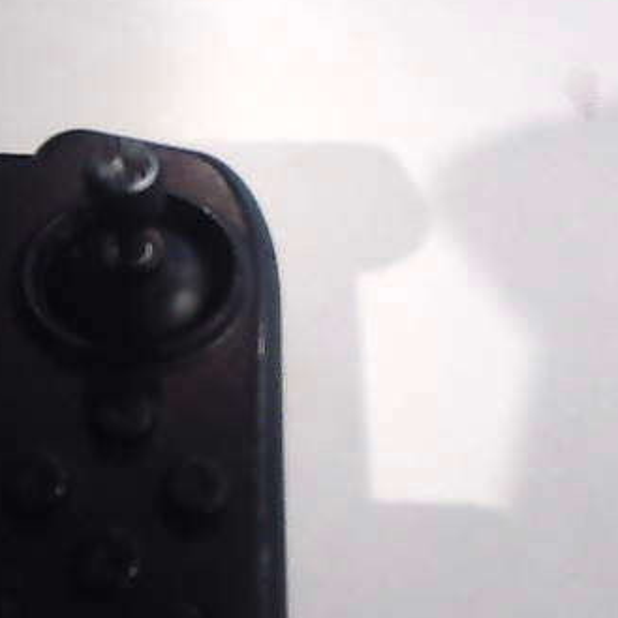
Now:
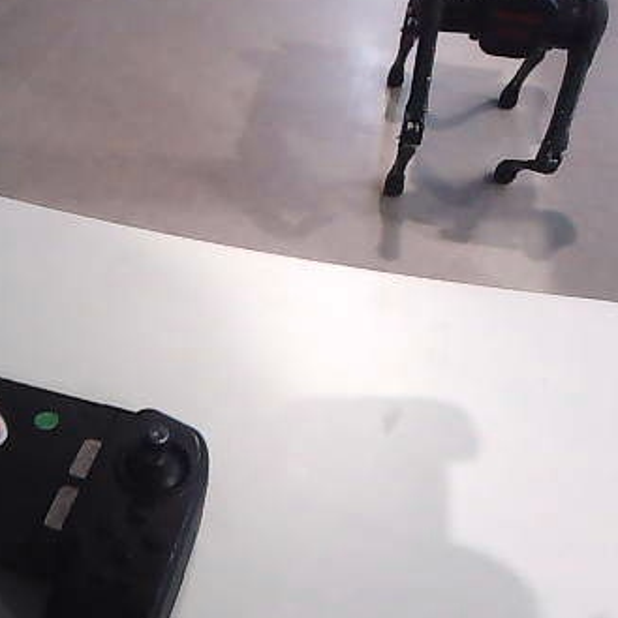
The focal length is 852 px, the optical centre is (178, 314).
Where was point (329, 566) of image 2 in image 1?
[582, 408]
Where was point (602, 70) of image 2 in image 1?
out of view
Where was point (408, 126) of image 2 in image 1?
out of view
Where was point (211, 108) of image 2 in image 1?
out of view
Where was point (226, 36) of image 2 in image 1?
out of view
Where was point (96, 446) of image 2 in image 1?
out of view
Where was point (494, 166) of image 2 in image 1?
out of view
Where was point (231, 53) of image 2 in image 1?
out of view
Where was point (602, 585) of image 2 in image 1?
out of view
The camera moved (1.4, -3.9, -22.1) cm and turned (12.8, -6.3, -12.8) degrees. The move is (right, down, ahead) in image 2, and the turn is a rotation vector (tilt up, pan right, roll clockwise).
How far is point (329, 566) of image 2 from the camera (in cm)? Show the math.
In image 1: (582, 408)
Lens distortion: small
With the camera's turn undone = (582, 408) rotated by (-12.8, 6.3, 12.8) degrees = (677, 733)
Shift in x = 677 − 329 = 348 px
Pixels from centre = 677 − 178 = 499 px
Depth = (focal length × move right − pixels from centre × move ahead) ÷ shift = (852 × 1.4 − 499 × (-22.1)) ÷ 348 = (1192.8 − (-11027.9)) ÷ 348 = 12220.7 ÷ 348 = 35.1 cm
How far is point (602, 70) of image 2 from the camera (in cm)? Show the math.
In image 1: out of view, so can't triangulate
Depth ≈ 227.9 cm
